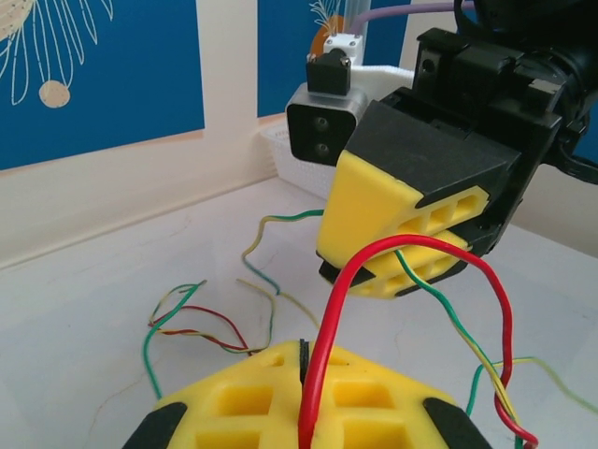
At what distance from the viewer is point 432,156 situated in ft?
0.422

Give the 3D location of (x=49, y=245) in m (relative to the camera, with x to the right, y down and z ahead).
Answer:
(-0.385, 0.033, 0.561)

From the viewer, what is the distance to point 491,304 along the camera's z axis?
50.1 cm

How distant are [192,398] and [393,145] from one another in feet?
0.344

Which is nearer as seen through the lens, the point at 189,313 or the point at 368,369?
the point at 368,369

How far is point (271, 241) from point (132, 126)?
28.7 cm

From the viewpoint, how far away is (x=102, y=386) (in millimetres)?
364

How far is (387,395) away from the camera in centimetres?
6.9

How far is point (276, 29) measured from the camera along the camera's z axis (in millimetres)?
698

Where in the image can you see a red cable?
(321, 373)

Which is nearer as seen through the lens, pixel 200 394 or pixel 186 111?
pixel 200 394

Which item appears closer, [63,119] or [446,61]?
[446,61]

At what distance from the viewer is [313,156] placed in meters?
0.211

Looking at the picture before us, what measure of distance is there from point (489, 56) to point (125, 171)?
0.589 meters

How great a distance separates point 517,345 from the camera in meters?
0.440

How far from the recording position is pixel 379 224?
0.124 meters

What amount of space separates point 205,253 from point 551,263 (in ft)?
1.825

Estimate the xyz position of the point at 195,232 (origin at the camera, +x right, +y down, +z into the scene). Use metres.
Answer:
(-0.172, 0.014, 0.610)
